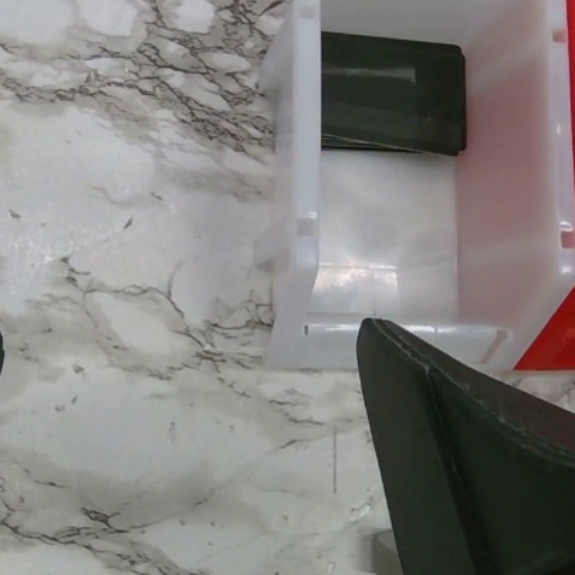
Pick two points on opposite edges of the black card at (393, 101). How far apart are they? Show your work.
True size ≈ 5.9 cm
Edges: (390, 150), (397, 38)
Size in the image = √((397 − 390)² + (150 − 38)²) = 112 px
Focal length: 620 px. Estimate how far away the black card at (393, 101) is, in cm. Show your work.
Distance = focal length × true size ÷ size in the image = 620 × 5.9 ÷ 112 = 32.7 cm
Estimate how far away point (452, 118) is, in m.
0.318
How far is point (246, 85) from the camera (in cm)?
32.4
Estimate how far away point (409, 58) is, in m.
0.317
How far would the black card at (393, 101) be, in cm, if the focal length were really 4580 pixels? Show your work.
Distance = focal length × true size ÷ size in the image = 4580 × 5.9 ÷ 112 = 241.3 cm
